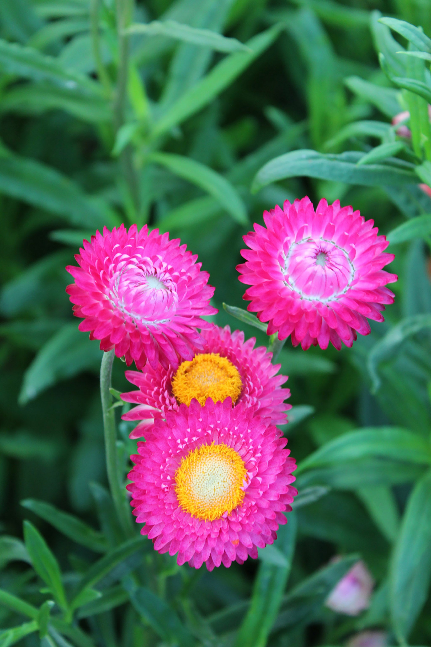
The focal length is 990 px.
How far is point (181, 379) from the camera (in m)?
0.275
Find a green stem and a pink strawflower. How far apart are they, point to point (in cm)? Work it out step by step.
Green stem: at (112, 443), depth: about 28.1 cm
Pink strawflower: at (212, 484), depth: about 26.4 cm
Gap in the image plane: about 3.0 cm
Depth gap = 28.1 - 26.4 = 1.7 cm
Total distance = sqrt(gap in the image plane^2 + depth gap^2) = sqrt(3.0^2 + 1.7^2) = 3.4 cm
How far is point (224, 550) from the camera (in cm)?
25.9
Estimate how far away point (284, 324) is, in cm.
26.2
